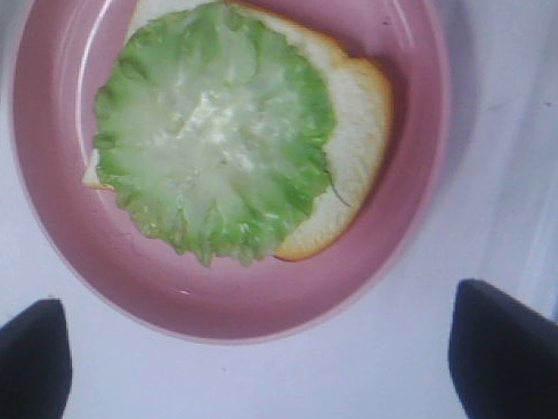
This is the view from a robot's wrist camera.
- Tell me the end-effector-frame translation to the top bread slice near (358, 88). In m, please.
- Right by 0.046 m, up by 0.026 m and forward by 0.123 m.
